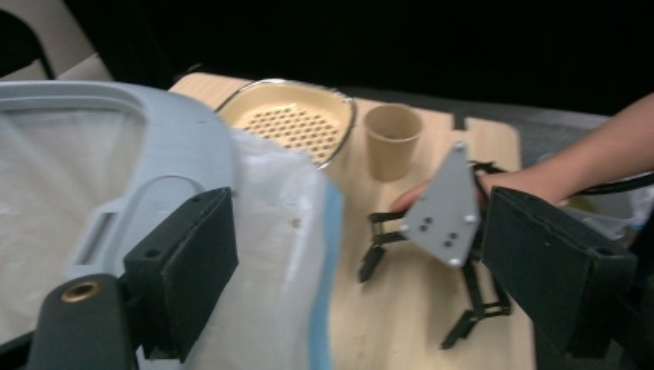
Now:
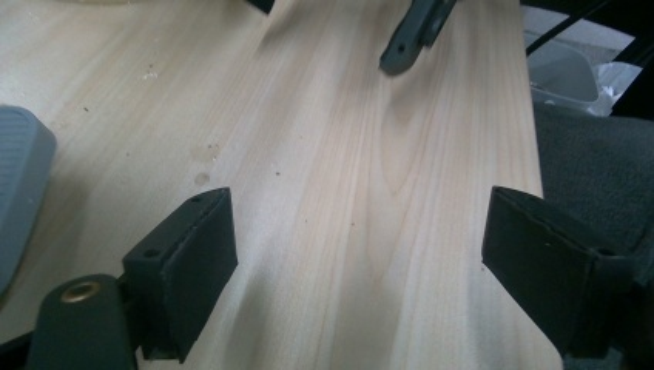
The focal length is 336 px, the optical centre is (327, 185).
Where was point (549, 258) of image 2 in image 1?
on the gripper
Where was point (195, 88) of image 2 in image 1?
[346, 302]
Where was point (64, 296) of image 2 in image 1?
on the gripper
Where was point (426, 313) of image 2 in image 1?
out of view
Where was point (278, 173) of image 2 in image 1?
[395, 352]
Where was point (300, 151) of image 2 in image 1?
[401, 341]
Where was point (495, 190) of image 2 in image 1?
on the gripper
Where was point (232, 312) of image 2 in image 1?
out of view
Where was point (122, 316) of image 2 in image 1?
on the gripper
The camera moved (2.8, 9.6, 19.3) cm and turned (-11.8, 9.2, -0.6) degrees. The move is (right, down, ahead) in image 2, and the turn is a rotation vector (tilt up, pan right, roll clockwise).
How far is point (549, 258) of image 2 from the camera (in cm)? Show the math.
Match in image 1: it moves with the camera, so can't triangulate
Estimated depth: about 7.3 cm
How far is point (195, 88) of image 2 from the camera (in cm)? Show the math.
Match in image 1: (346, 302)
Lens distortion: small
Without the rotation = (346, 302) rotated by (11.8, -9.2, 0.6) degrees = (291, 229)
Disparity in y = 229 - 88 = 141 px
Pixels from centre = 229 - 185 = 44 px
Depth = (focal length * move down - pixels from centre * move ahead) / disparity = (336 * 9.6 - 44 * 19.3) / 141 = (3225.6 - 849.2) / 141 = 2376.4 / 141 = 16.9 cm
